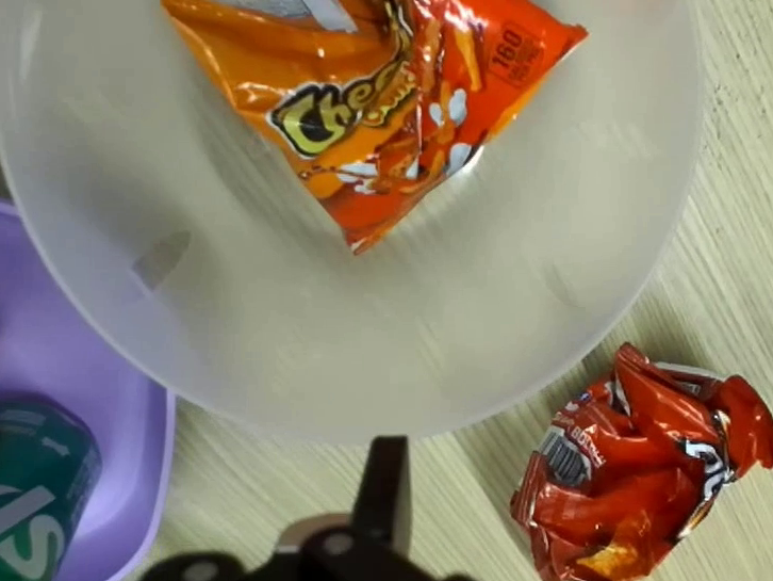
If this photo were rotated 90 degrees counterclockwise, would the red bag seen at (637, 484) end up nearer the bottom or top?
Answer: top
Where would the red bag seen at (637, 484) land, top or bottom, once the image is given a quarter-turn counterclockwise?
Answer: top
